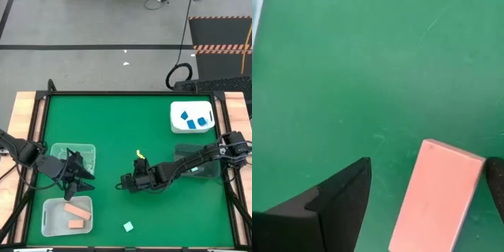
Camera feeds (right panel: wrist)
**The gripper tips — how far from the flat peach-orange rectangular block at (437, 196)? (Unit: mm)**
The flat peach-orange rectangular block at (437, 196) is 15 mm away.

